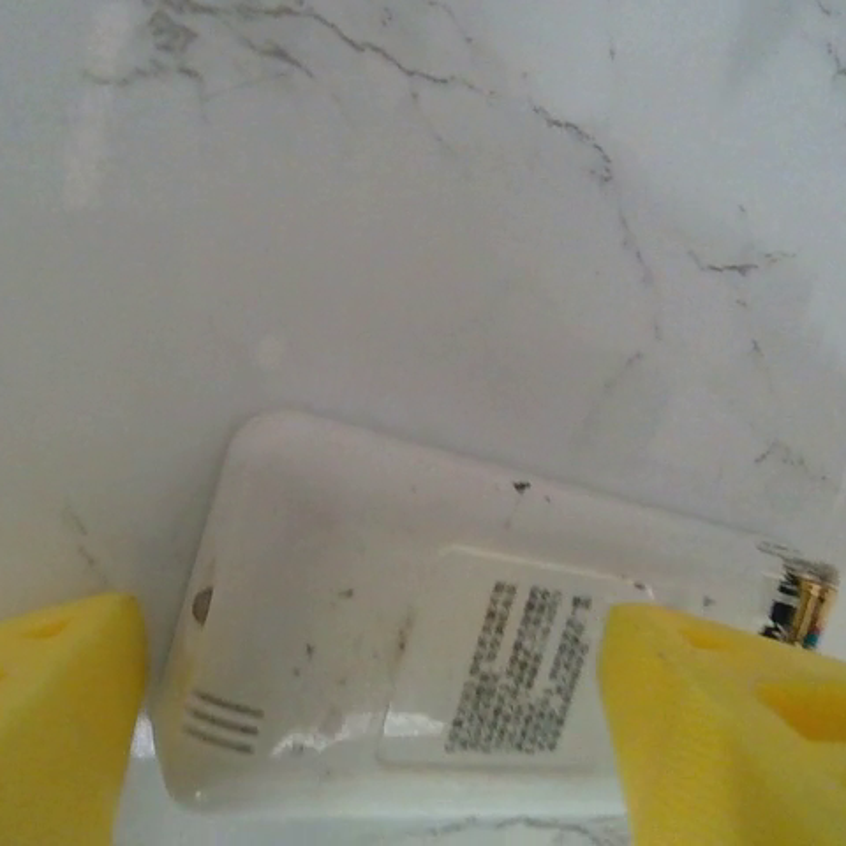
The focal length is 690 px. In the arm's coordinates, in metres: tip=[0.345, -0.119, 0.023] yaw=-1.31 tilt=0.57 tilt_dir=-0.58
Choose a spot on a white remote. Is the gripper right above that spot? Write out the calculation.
White remote: at (337, 601)
Spot straight below the gripper: (374, 635)
Offset right in the picture ≈ -0.007 m
Offset up in the picture ≈ 0.008 m
Picture right, in the arm's axes = (cos(yaw), sin(yaw)) = (cos(-1.31), sin(-1.31)) = (0.258, -0.966)
Picture up, in the arm's axes = (-sin(yaw), cos(yaw)) = (0.966, 0.258)
Move = offset right × picture right + offset up × picture up = -0.007 × (0.258, -0.966) + 0.008 × (0.966, 0.258) = (0.006, 0.009) m
Goal = tip + move = (0.345, -0.119) + (0.006, 0.009) = (0.351, -0.110) m
Length of the move = √(0.006² + 0.009²) = 0.011 m
Lined up (within 0.02 m)? 0.011 < 0.02, so yes
